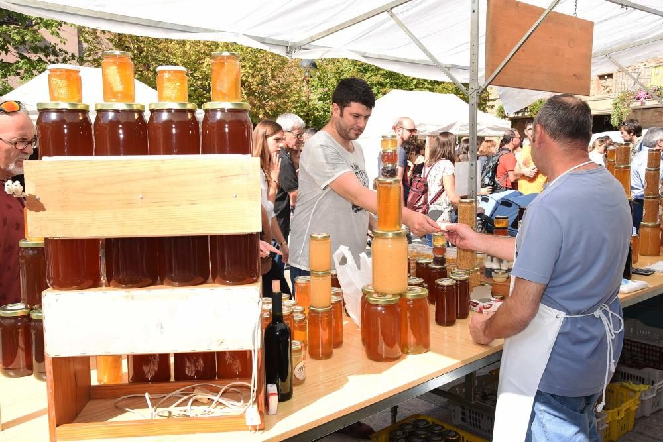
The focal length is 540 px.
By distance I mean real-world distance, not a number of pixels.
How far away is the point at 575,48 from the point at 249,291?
3.17 m

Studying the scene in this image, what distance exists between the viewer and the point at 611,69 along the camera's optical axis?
6.74 meters

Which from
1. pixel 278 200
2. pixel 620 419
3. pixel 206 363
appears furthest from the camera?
pixel 278 200

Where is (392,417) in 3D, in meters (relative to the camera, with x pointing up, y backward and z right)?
(-1.24, -3.41, 0.38)

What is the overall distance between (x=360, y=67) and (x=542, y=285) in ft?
49.1

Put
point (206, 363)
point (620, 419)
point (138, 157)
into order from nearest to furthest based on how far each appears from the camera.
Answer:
1. point (138, 157)
2. point (206, 363)
3. point (620, 419)

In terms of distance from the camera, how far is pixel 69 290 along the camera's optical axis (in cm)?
149

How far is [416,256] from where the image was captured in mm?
2928

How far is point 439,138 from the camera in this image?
610 cm

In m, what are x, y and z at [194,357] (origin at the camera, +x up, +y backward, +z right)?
(-0.47, -1.84, -0.47)

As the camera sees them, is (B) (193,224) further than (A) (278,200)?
No

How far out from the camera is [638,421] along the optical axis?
3730 mm

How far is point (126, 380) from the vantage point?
77.7 inches

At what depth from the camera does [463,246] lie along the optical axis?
2.65m

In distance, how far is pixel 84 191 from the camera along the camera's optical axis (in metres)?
1.42

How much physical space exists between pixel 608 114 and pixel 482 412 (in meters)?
26.6

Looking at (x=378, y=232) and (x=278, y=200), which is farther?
(x=278, y=200)

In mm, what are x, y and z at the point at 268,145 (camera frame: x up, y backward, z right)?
(603, -4301, -505)

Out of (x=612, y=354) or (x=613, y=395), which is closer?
(x=612, y=354)

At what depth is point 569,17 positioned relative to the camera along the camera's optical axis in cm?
354

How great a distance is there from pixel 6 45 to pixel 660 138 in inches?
407

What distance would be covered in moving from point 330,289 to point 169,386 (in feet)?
2.16

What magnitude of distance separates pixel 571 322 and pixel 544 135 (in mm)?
689
